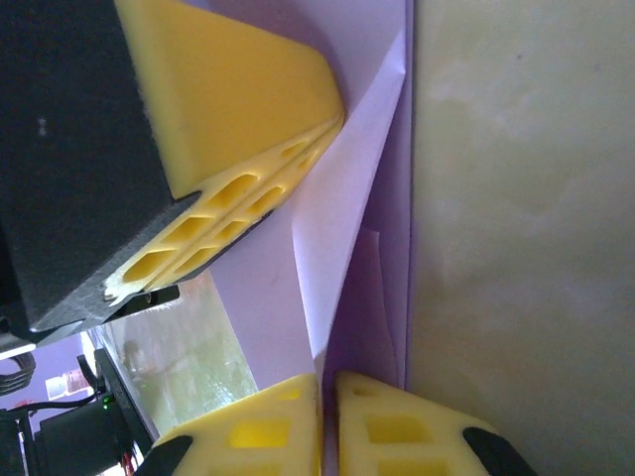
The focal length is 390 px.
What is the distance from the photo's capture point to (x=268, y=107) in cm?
6.8

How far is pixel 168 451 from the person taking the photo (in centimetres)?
6.0

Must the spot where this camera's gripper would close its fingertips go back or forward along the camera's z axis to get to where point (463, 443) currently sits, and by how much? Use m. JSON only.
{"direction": "back", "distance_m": 0.034}

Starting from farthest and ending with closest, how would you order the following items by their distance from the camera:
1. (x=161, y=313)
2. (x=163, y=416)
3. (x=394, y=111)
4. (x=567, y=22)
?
(x=163, y=416) → (x=161, y=313) → (x=394, y=111) → (x=567, y=22)

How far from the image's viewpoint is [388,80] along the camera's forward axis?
0.073 metres

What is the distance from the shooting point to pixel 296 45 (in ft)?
0.246

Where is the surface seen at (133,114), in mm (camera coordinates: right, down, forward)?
(-29, -19, 59)

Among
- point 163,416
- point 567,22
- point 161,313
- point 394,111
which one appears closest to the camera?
point 567,22

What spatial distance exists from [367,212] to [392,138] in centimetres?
1.6

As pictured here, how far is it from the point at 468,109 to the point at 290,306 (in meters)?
0.072

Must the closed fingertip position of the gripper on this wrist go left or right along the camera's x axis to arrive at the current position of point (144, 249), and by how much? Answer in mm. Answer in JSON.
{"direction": "left", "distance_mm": 32}

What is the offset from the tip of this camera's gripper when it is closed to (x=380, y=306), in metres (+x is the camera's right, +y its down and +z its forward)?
(0.011, -0.022, -0.009)

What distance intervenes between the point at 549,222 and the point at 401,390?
0.044 metres

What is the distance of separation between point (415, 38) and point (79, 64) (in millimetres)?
56

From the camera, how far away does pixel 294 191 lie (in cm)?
10.0

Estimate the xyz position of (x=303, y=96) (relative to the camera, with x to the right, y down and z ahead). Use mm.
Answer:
(-3, -27, 73)

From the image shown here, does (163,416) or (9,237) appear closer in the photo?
(9,237)

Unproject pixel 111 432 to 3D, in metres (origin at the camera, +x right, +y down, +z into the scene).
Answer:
(-0.184, 0.172, 0.338)

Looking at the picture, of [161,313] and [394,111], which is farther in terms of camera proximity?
[161,313]

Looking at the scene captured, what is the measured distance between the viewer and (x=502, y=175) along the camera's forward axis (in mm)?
61

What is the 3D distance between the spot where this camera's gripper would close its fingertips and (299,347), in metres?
0.023

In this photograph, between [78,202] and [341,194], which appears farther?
[341,194]

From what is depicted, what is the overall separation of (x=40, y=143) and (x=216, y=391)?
141 mm

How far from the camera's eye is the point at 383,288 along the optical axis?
8.3 cm

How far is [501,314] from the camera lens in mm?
65

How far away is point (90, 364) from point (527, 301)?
1.819 ft

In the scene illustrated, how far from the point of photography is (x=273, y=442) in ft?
0.230
